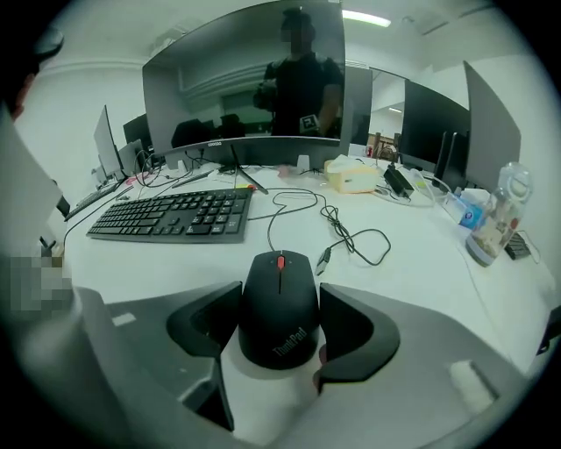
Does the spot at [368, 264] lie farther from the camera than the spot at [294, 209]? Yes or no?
no
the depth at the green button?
not in view
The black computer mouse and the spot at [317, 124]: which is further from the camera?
the spot at [317, 124]
